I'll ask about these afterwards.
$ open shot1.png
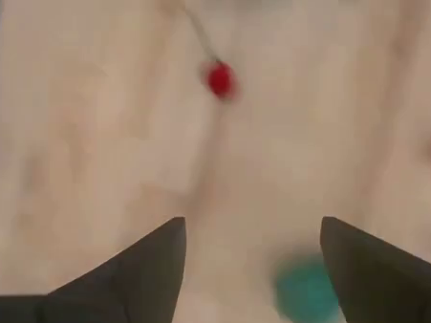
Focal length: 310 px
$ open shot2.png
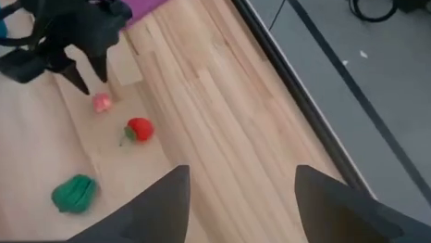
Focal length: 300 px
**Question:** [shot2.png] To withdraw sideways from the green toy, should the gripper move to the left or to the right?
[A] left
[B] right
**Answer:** B

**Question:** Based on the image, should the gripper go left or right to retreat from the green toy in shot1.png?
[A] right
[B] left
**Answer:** B

